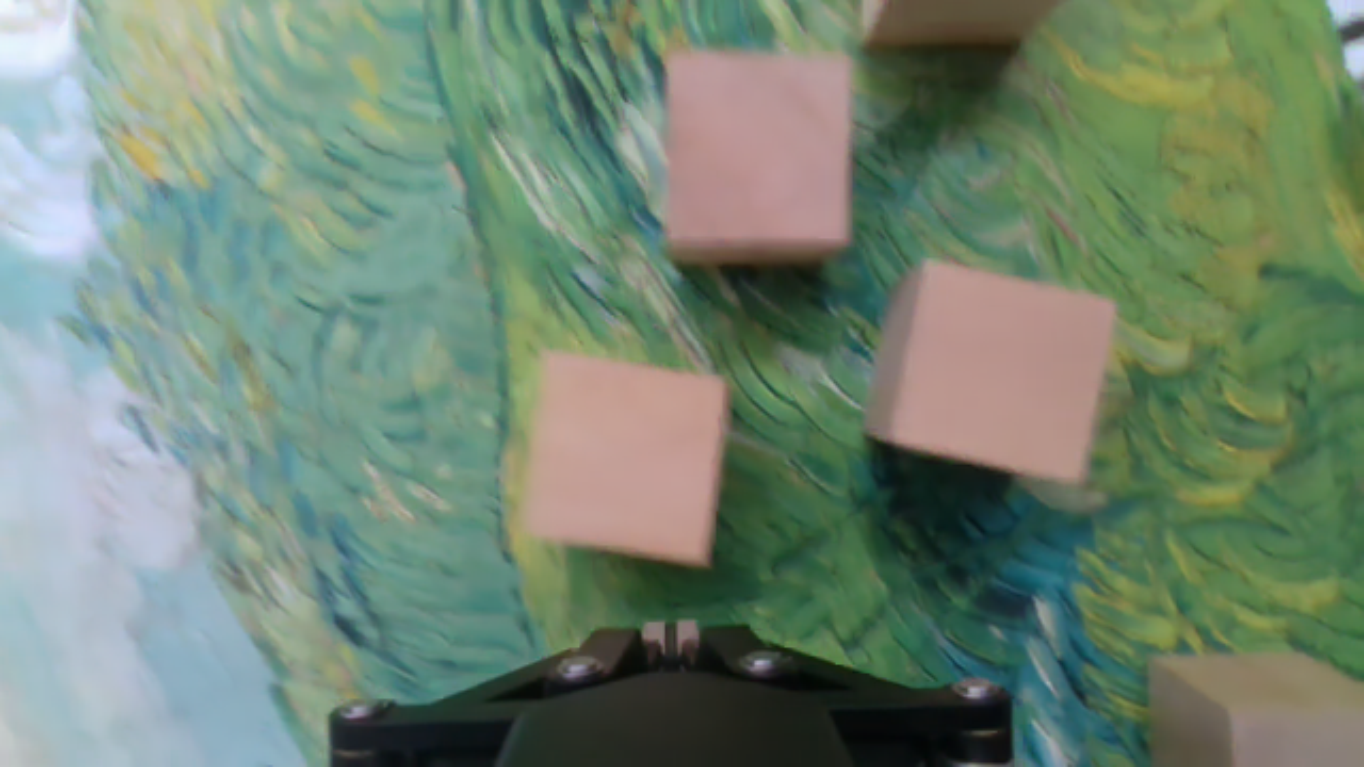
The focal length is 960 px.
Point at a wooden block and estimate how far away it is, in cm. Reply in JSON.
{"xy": [759, 107], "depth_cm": 30.2}
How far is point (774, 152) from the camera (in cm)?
30.2
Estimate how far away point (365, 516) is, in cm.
36.4
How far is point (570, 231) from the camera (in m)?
0.361
